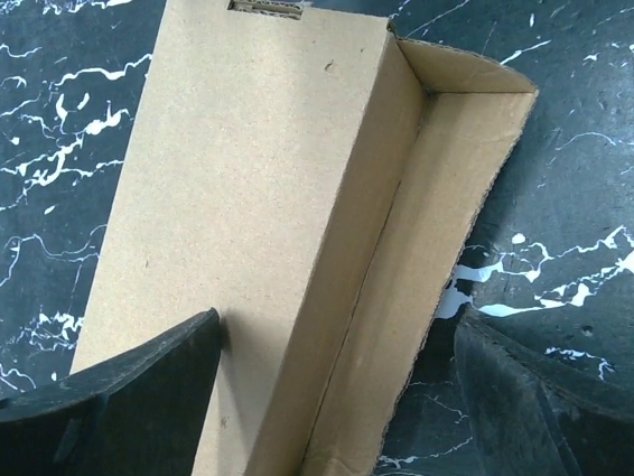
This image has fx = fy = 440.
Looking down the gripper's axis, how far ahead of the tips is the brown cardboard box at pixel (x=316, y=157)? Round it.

roughly 3 centimeters

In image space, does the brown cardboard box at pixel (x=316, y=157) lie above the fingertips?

yes

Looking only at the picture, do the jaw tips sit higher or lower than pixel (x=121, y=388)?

higher

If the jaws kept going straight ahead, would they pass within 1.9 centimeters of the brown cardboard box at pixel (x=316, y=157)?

no

